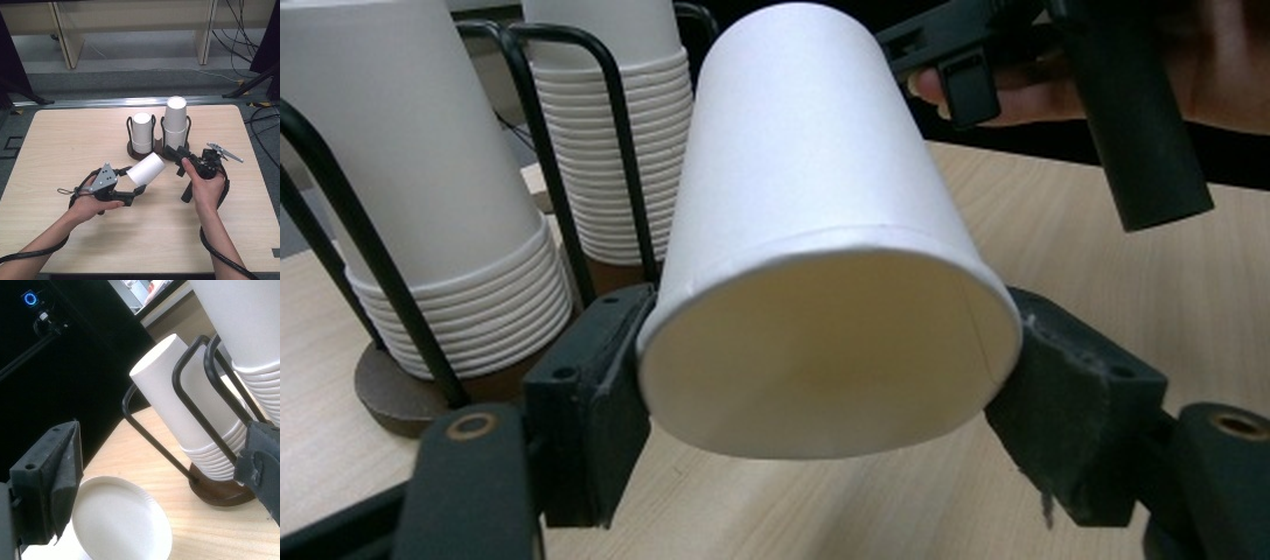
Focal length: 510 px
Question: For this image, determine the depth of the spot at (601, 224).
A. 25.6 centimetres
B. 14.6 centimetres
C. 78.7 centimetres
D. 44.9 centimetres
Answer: A

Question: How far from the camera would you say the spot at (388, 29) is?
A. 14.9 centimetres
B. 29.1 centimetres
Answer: A

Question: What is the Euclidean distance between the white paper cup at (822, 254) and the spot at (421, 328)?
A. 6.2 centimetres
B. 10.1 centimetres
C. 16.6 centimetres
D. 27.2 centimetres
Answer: C

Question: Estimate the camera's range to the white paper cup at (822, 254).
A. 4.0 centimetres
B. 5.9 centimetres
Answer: B

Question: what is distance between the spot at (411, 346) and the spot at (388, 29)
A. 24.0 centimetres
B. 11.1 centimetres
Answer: B

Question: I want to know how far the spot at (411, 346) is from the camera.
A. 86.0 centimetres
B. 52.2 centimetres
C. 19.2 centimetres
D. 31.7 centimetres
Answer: C

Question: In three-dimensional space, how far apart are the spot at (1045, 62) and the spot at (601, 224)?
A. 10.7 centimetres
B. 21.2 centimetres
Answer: B

